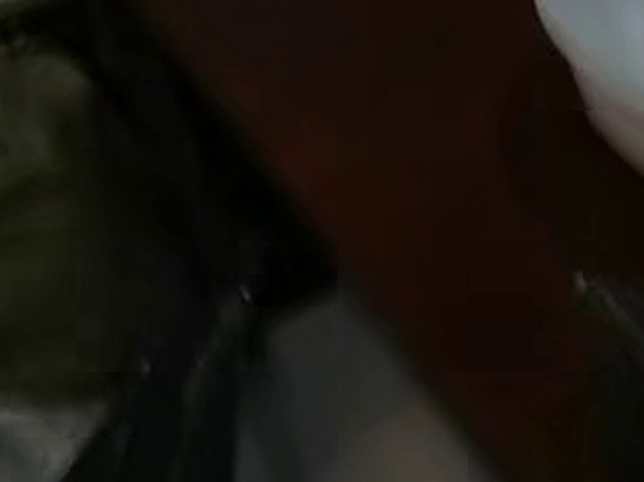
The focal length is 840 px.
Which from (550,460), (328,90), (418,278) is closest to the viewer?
(550,460)

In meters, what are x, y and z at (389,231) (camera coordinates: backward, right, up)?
(-0.239, 0.019, 0.003)

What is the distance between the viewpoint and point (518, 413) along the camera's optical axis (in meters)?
0.194

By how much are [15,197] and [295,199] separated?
549 mm

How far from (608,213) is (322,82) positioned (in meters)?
0.110

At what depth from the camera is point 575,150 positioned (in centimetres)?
25.0

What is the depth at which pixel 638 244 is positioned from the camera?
22.3 cm

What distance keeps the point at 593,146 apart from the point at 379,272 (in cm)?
7.9

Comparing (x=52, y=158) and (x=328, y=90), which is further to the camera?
(x=52, y=158)

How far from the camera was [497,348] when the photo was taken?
0.678 feet

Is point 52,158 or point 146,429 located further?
point 52,158

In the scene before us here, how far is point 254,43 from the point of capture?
1.035 ft

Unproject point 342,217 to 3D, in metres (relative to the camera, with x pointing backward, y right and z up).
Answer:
(-0.245, 0.006, 0.007)

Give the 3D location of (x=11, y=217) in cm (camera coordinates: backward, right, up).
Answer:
(-73.1, -26.7, 2.1)

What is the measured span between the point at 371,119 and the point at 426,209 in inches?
1.82

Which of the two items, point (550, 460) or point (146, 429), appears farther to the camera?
point (550, 460)

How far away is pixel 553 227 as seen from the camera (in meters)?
0.231

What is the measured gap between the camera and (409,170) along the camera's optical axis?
255 mm

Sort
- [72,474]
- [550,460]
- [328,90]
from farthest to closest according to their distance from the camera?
[328,90] > [550,460] > [72,474]

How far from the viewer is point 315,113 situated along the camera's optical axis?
0.921 feet

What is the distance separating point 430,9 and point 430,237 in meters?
0.118

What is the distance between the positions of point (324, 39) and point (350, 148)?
0.064 m

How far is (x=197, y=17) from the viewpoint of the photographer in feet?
1.097
